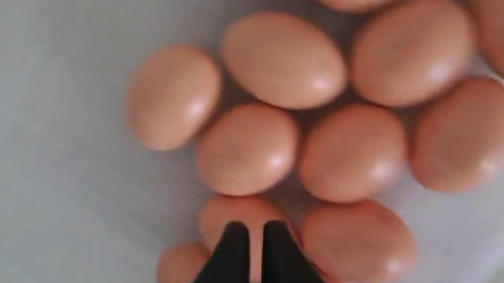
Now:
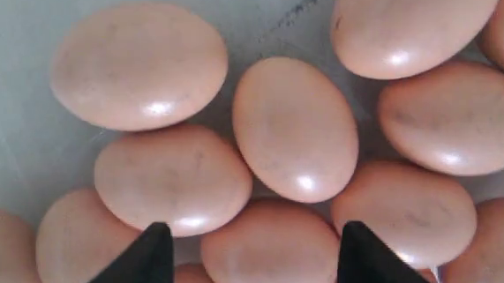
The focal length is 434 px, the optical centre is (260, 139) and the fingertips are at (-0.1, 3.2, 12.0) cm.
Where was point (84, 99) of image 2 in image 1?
[159, 137]
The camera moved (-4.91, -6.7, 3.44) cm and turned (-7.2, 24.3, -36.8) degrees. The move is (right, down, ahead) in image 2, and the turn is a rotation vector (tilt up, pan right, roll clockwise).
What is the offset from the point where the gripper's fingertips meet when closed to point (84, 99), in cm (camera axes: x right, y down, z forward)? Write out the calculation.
In image 1: (159, 137)
Lens distortion: small
With the camera's turn undone = (159, 137) rotated by (7.2, -24.3, 36.8) degrees = (-13, -62)
Disparity in y = -62 - 99 = -161 px
Pixels from centre = -62 - 139 = -201 px
Depth = (focal length * move down - pixels from centre * move ahead) / disparity = (434 * (-6.7) - (-201) * 3.44) / (-161) = (-2907.8 - (-691.44)) / (-161) = -2216.36 / (-161) = 13.8 cm
Right of the camera = (x - centre x) * depth / focal length = (84 - 260) * 13.8 / 434 = -5.6 cm
Down from the camera = (y - centre y) * depth / focal length = (99 - 139) * 13.8 / 434 = -1.3 cm
From the fingertips = (right, down, depth) - fingertips = (-5.6, -1.3, 13.8) - (-0.1, 3.2, 12.0) = (-5.5, -4.5, 1.8) cm
If I closed now, would that point be between the fingertips? no
